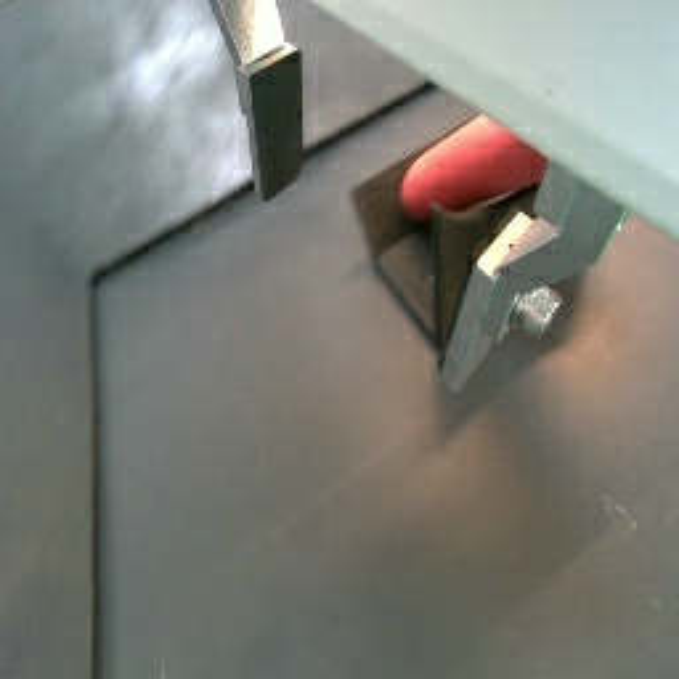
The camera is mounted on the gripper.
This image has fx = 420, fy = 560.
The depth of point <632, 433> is 20 centimetres.
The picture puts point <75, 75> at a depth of 36 centimetres.
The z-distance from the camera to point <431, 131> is 38 centimetres.
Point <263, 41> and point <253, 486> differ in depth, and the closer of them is point <263, 41>.
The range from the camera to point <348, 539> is 20 centimetres.
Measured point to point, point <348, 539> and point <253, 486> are 6 centimetres apart.
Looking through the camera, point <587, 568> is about 17 centimetres away.
